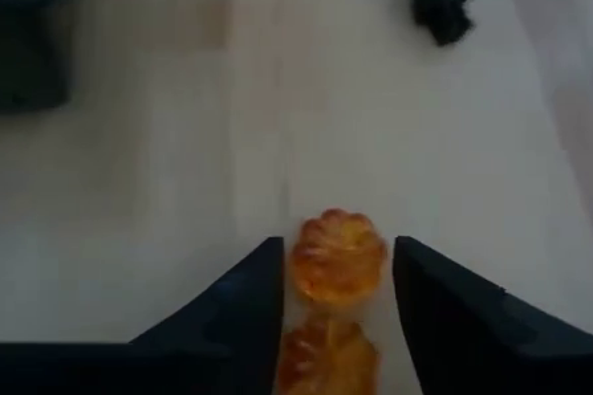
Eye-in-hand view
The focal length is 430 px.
Question: Width across the orange pumpkin at 337,259, please.
Answer: 2.1 centimeters

Question: From where this photo was taken, how far away is the orange pumpkin at 337,259?
Answer: 9.8 centimeters

